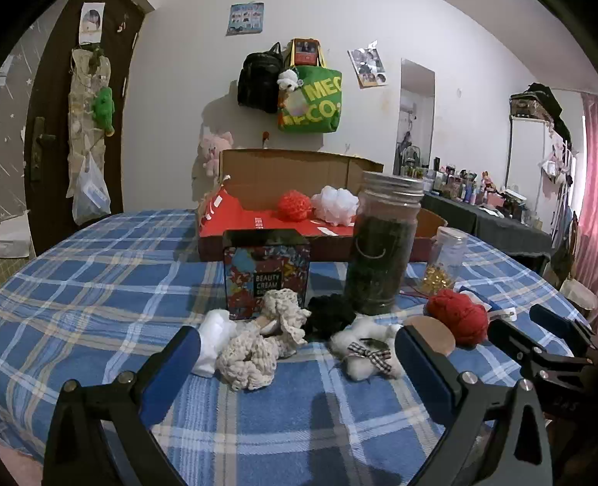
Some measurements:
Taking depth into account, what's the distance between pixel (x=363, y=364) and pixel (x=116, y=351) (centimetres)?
18.4 centimeters
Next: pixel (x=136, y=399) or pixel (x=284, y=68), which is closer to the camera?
Pixel (x=136, y=399)
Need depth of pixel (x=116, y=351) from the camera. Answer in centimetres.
12.5 centimeters
